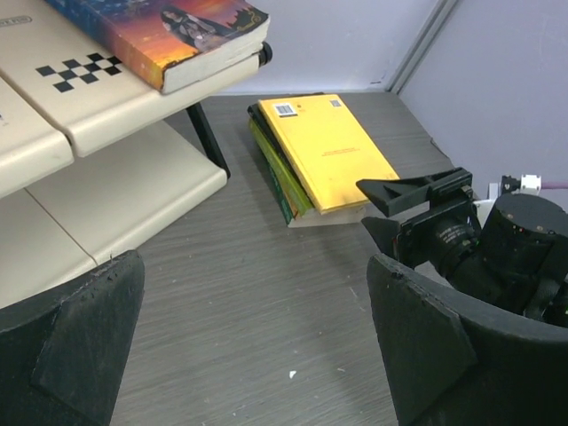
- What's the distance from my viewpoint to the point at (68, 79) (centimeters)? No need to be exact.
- Approx. 32 cm
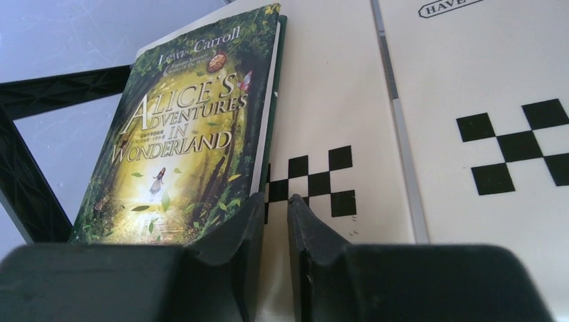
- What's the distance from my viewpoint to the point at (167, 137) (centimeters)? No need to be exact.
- Approx. 19 cm
